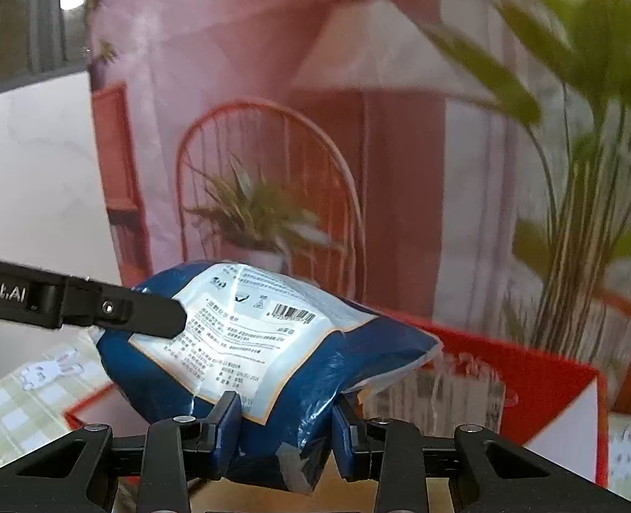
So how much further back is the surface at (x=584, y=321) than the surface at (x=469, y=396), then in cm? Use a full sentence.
Taking the surface at (x=469, y=396) as the reference, the surface at (x=584, y=321) is farther away by 11.3 centimeters.
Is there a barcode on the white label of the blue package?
Yes, there is a barcode on the white label.
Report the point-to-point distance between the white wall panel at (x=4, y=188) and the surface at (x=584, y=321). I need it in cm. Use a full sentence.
The Euclidean distance from the white wall panel at (x=4, y=188) to the surface at (x=584, y=321) measures 133.5 centimeters.
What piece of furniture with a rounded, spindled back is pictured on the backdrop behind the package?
Chair
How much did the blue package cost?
I can't tell from the photo how much the blue package cost.
